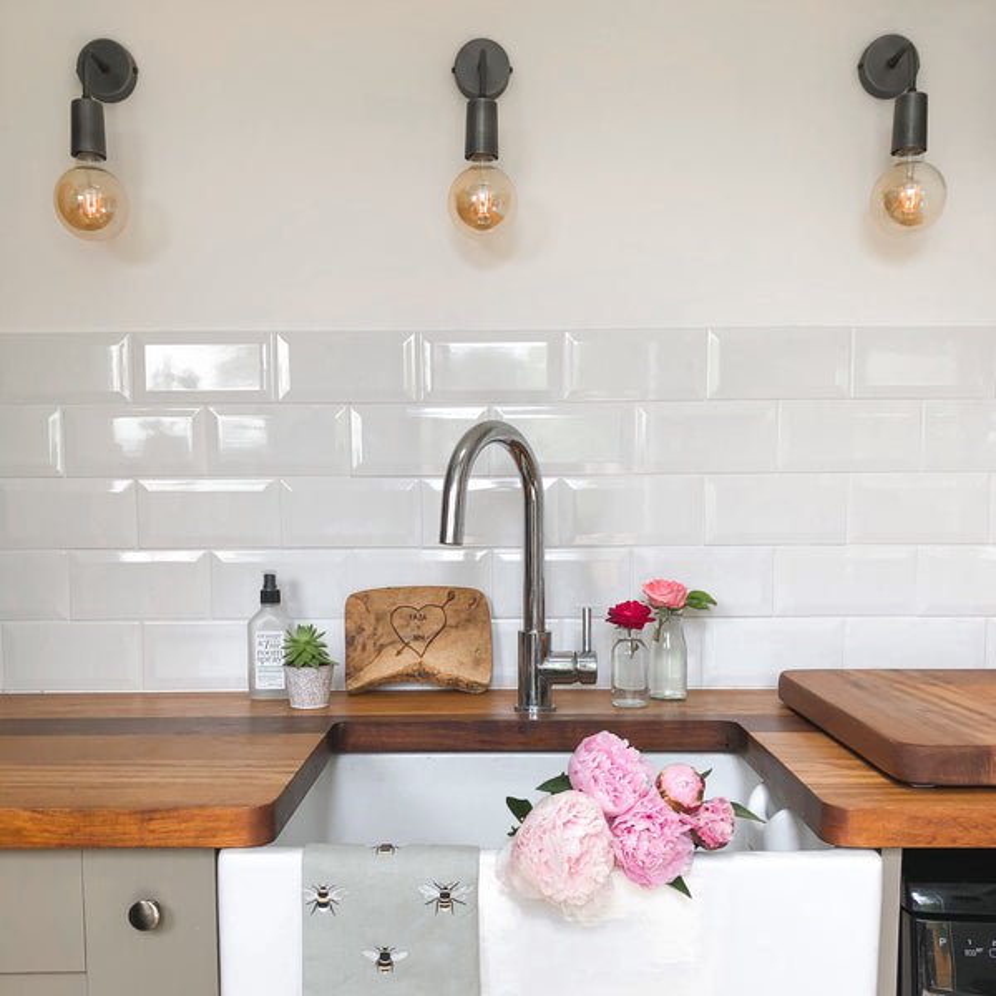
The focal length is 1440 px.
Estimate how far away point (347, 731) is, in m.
1.812
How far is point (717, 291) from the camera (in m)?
1.966
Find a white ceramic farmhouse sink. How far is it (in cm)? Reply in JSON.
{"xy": [527, 943], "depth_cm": 147.2}
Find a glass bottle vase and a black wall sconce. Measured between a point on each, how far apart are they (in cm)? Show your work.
Glass bottle vase: pixel (669, 658), depth ≈ 191.4 cm
Black wall sconce: pixel (88, 145), depth ≈ 186.5 cm
Offset across the image ≈ 101.0 cm
Depth offset = 191.4 - 186.5 = 4.9 cm
Distance = sqrt(offset across the image^2 + depth offset^2) = sqrt(101.0^2 + 4.9^2) = 101.1 cm
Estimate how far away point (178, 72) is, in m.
1.949
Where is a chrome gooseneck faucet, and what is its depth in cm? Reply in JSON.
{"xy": [533, 611], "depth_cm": 186.8}
